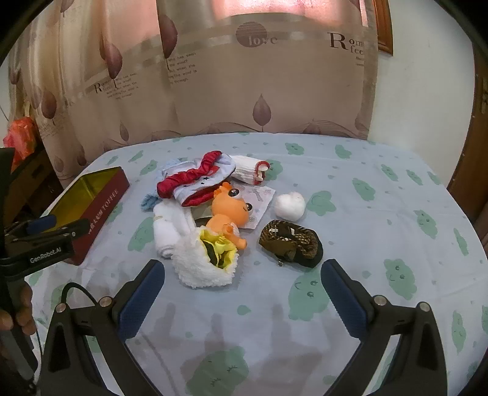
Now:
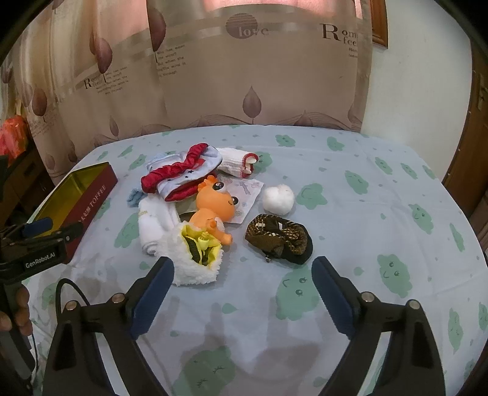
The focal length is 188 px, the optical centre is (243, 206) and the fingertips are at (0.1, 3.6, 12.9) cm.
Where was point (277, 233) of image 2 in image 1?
[289, 238]
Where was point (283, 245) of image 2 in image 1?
[295, 250]
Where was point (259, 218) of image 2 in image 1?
[272, 224]
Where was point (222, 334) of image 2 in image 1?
[236, 335]
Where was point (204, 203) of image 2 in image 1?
[219, 208]
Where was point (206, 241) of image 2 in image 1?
[222, 245]
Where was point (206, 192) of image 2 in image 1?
[222, 198]
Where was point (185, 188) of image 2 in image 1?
[201, 194]
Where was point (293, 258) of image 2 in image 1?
[305, 261]
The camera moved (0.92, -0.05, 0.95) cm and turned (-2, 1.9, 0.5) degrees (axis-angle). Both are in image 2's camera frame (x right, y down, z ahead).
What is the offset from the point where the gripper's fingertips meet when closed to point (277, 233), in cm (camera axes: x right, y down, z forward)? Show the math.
In image 1: (289, 238)
Lens distortion: small
Without the rotation = (289, 238) rotated by (2, -1.9, -0.5) degrees = (282, 231)
Parallax in x = 282 - 277 = 5 px, too small to triangulate
Depth by eye ≈ 20.2 cm
Right of the camera = (x - centre x) * depth / focal length = (277 - 243) * 20.2 / 188 = 3.7 cm
Down from the camera = (y - centre y) * depth / focal length = (233 - 206) * 20.2 / 188 = 2.9 cm
From the fingertips = (right, down, depth) - fingertips = (3.7, 2.9, 20.2) - (0.1, 3.6, 12.9) = (3.6, -0.7, 7.3) cm
Between the fingers? no
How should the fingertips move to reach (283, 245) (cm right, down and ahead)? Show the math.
In image 1: (295, 250)
Lens distortion: small
Without the rotation = (295, 250) rotated by (2, -1.9, -0.5) degrees = (288, 242)
Parallax in x = 288 - 283 = 5 px, too small to triangulate
Depth by eye ≈ 19.0 cm
Right of the camera ≈ 4.1 cm
Down from the camera ≈ 4.1 cm
From the fingertips = (right, down, depth) - fingertips = (4.1, 4.1, 19.0) - (0.1, 3.6, 12.9) = (4.0, 0.5, 6.1) cm
Between the fingers? no
